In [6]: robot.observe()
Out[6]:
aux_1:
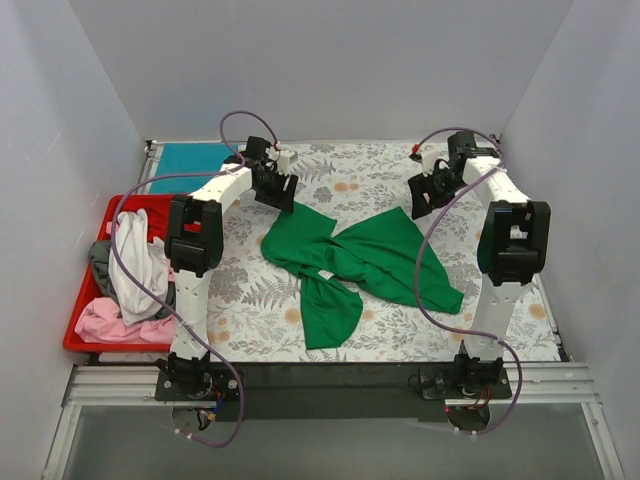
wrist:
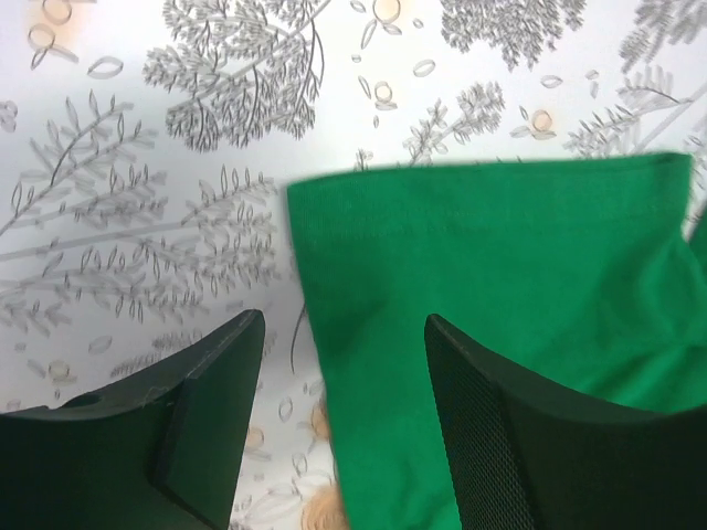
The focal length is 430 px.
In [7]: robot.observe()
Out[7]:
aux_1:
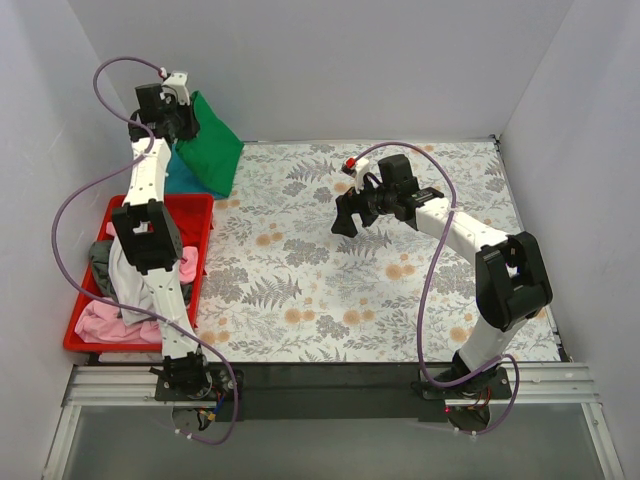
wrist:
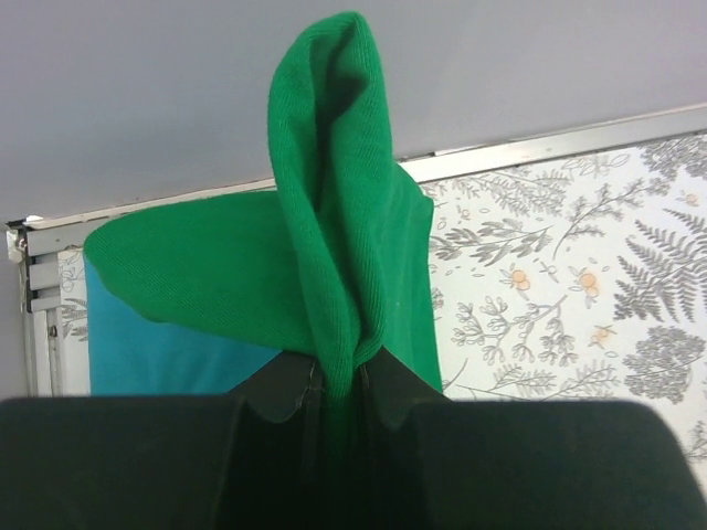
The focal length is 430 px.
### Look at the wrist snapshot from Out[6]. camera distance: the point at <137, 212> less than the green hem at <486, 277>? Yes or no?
Yes.

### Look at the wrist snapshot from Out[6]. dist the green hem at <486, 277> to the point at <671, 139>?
Around 9.8 cm.

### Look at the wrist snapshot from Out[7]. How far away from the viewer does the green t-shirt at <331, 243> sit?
Around 10.1 cm.

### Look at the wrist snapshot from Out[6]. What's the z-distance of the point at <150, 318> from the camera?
Around 15.0 cm.

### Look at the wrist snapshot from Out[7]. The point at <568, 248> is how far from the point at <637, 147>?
Around 12.0 cm.

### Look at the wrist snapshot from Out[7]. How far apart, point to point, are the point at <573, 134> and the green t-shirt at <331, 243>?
Around 36.7 cm.

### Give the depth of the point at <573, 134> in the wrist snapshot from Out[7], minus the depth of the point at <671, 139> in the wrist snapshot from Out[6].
20.2 cm.

